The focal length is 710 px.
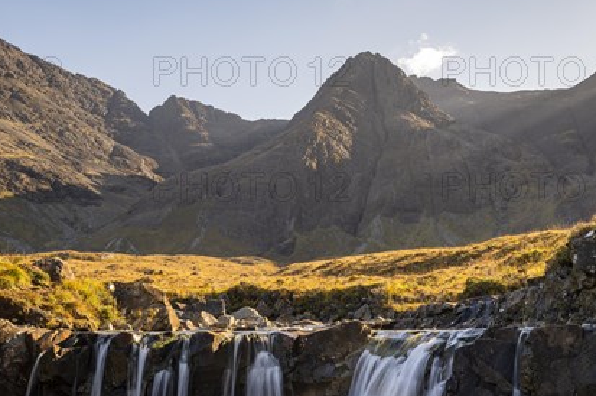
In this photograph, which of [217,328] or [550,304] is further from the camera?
[217,328]

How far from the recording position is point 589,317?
2792 cm

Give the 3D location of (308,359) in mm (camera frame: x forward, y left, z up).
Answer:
(29385, -421, -6680)

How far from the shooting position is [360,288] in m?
55.5

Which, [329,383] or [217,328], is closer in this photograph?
[329,383]

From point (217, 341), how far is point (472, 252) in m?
53.5

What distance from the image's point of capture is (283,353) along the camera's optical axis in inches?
1182

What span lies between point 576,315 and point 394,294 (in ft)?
78.9

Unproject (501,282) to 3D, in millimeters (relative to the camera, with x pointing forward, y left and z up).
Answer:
(47289, -13510, -5618)

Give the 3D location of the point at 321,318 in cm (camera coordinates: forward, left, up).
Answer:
(5288, -172, -899)

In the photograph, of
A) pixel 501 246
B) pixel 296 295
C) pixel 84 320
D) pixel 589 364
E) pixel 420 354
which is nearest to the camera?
pixel 589 364

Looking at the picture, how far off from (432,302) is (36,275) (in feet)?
78.4

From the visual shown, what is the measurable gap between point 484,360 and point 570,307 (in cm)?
810

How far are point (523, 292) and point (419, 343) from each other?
10.3 m

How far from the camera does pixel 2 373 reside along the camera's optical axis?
91.3 ft

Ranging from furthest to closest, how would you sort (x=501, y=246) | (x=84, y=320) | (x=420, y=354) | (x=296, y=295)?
(x=501, y=246) > (x=296, y=295) > (x=84, y=320) > (x=420, y=354)

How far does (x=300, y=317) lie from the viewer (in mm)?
53624

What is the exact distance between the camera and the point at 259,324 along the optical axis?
4219 centimetres

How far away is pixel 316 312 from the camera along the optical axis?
54202 millimetres

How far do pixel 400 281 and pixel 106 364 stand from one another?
35945 mm

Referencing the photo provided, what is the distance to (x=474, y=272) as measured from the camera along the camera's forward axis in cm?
6209

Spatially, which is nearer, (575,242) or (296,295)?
(575,242)

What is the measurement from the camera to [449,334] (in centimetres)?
2691
